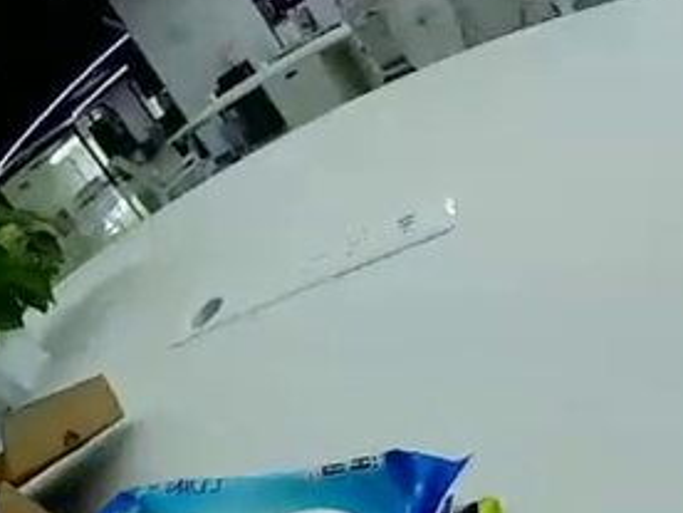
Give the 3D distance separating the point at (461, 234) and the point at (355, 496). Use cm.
About 24.7 centimetres
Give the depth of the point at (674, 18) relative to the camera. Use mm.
About 540 millimetres
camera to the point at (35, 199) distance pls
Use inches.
About 211.7 inches
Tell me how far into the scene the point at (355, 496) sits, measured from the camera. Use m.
About 0.142 metres
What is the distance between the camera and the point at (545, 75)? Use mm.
About 550 millimetres
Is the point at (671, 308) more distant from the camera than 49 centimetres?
No
